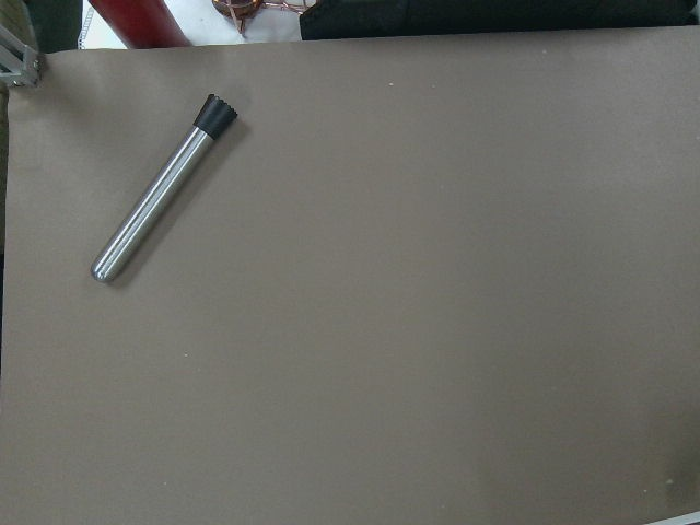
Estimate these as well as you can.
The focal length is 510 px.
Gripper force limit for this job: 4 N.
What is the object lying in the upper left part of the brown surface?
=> It is a metal rod with a black end, which looks like a cocktail muddler.
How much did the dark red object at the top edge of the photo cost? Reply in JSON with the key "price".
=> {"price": "can't tell from the photo"}
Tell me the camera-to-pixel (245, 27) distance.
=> 63.8 centimeters
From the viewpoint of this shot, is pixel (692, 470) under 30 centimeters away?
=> no
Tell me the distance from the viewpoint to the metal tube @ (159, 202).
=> 48.8 centimeters
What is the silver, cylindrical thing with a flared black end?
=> It looks like a muddler, the bar tool used for crushing ingredients.
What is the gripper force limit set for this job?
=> The gripper force limit is 4 N.
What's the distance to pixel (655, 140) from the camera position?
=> 50.0 centimeters
